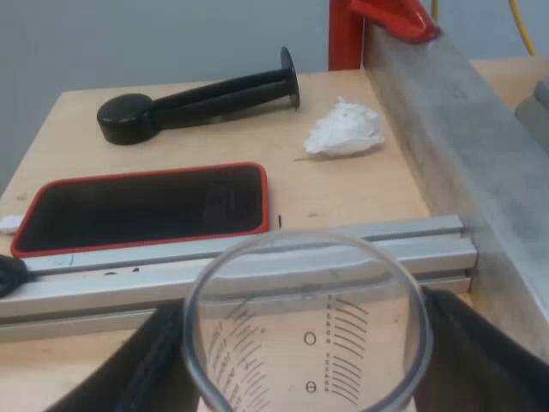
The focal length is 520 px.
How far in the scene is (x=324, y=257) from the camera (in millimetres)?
130

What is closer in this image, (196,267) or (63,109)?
(196,267)

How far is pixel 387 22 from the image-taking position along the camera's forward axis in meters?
0.403

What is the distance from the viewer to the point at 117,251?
0.863ft

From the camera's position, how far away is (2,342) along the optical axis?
0.848ft

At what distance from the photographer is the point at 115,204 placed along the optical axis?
1.035ft

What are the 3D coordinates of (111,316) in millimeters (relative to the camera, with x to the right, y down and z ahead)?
(-83, 48, 256)

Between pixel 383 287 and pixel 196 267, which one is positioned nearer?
pixel 383 287

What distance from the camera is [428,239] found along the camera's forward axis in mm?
259

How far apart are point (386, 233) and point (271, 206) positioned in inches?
3.57

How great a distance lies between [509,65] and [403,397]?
1.427 feet

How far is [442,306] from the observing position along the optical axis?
0.103 m

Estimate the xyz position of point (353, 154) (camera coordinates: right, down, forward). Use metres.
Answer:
(0.051, -0.046, 0.366)

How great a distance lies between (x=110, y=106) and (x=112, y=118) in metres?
0.019

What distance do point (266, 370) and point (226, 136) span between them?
0.270m

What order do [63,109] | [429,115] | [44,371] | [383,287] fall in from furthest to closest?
[63,109]
[429,115]
[44,371]
[383,287]

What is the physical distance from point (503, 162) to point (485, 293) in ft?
0.230

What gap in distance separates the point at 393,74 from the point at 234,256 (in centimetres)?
29.0

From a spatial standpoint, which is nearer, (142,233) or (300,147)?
(142,233)

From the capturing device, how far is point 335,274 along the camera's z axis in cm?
13.1

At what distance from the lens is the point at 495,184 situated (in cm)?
25.4

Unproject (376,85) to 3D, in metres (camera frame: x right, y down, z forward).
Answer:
(0.077, -0.109, 0.427)

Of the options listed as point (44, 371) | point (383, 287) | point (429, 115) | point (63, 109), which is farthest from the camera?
point (63, 109)
